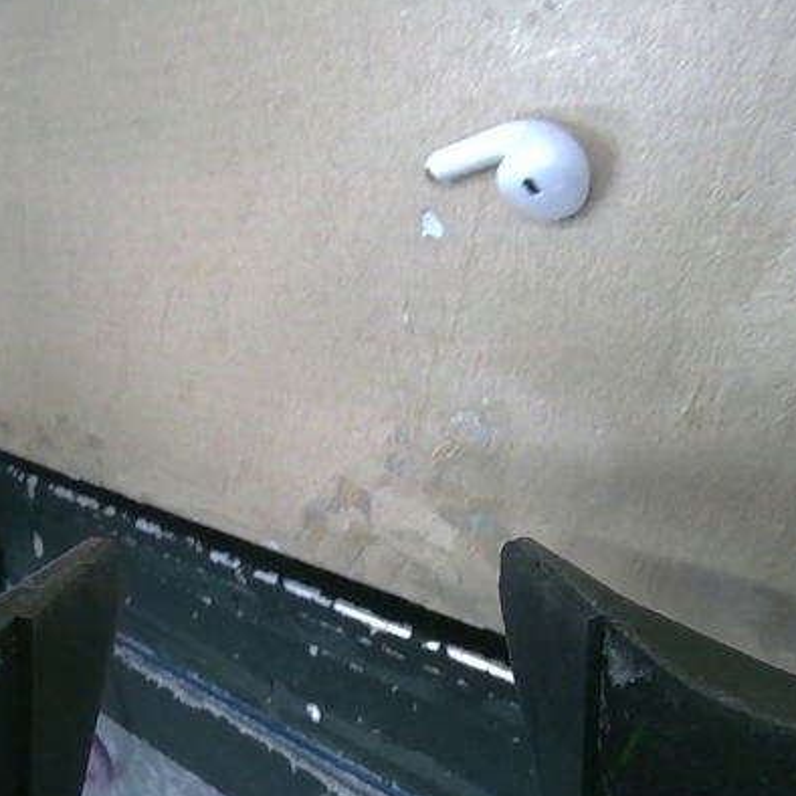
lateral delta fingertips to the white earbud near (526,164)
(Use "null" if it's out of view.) right 0.038 meters
